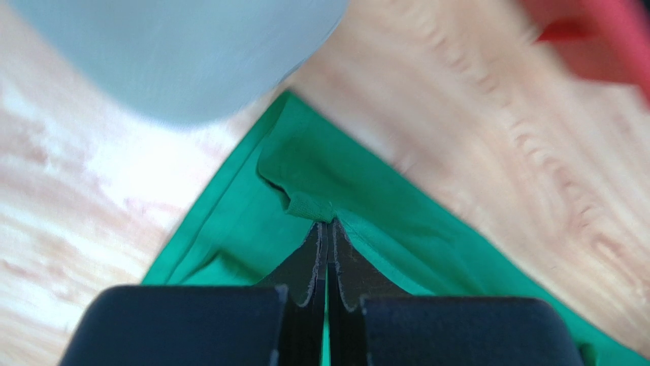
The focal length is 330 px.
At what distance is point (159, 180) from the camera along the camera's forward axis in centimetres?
21.7

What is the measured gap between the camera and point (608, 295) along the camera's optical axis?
36.1 centimetres

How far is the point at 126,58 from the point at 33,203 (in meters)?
0.114

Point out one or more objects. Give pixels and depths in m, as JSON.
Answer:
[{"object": "green t-shirt", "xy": [321, 183], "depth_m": 0.241}]

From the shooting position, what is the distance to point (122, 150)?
20.7 cm

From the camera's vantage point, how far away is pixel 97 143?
20.2 cm

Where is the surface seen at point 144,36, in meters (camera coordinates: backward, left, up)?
(-0.176, 0.099, 0.081)

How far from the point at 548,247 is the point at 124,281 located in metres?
0.369

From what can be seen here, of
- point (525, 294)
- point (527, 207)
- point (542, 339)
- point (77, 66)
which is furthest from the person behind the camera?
point (525, 294)

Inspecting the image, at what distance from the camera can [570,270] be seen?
335 millimetres

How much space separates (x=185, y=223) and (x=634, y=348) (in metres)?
0.540

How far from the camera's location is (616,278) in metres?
0.355

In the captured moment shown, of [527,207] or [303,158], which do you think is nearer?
[303,158]

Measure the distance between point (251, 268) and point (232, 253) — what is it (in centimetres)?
1.9

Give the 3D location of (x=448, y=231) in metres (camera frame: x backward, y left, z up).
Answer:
(-0.282, -0.102, -0.038)

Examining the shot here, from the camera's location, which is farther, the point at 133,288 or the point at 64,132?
the point at 64,132

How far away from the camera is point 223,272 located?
249mm

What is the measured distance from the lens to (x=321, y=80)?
0.718ft
